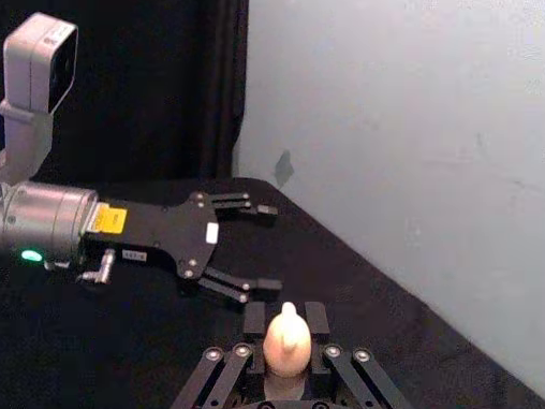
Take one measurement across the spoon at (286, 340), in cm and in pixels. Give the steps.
Real size ≈ 1.5 cm
Opposite edges: (264, 340), (311, 340)
Size in pixels = 311 - 264 = 47 px
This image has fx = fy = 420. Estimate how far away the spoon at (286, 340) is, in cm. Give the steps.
Depth = focal length · real size / size in pixels = 420 · 1.5 / 47 = 13.4 cm
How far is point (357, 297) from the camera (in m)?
0.501
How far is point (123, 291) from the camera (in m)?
0.461
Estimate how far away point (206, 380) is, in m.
0.120
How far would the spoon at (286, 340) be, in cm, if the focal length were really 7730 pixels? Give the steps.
Depth = focal length · real size / size in pixels = 7730 · 1.5 / 47 = 246.7 cm
